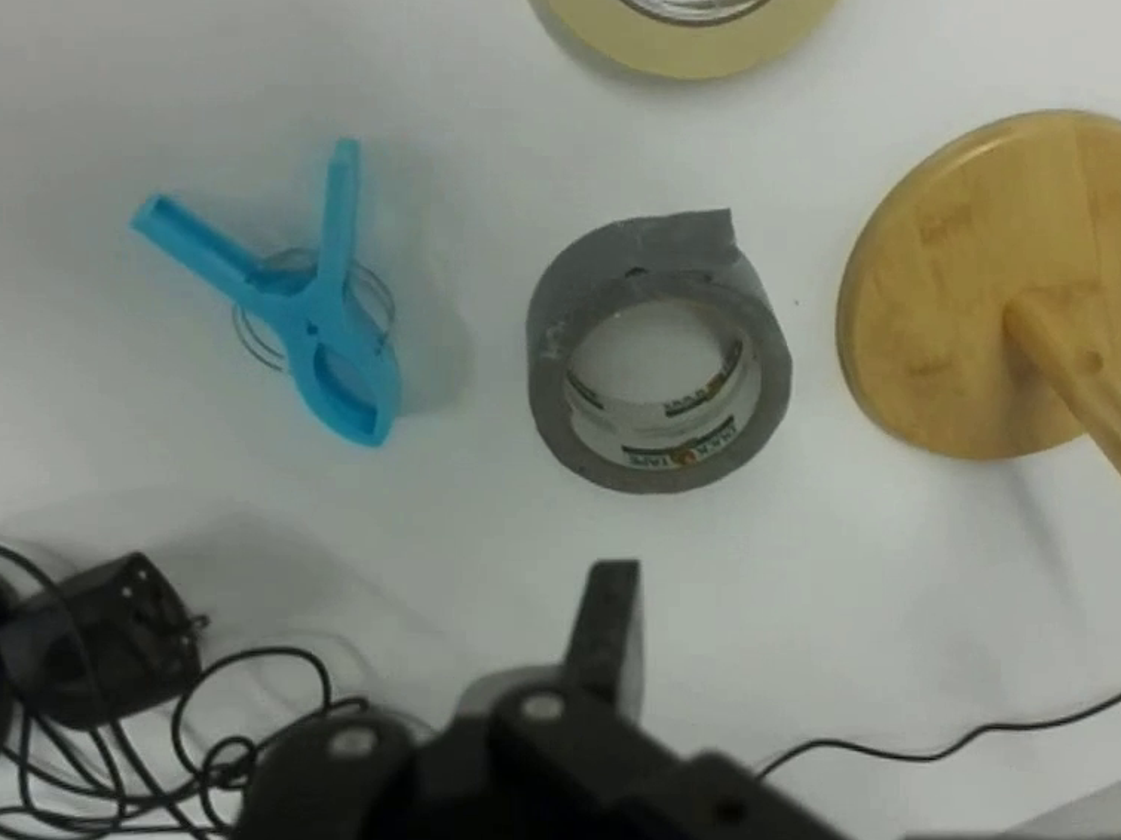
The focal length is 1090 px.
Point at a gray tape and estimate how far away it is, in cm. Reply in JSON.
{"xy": [665, 447], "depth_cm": 45.9}
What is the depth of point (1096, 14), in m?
0.417
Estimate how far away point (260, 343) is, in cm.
43.5
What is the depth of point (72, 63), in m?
0.367
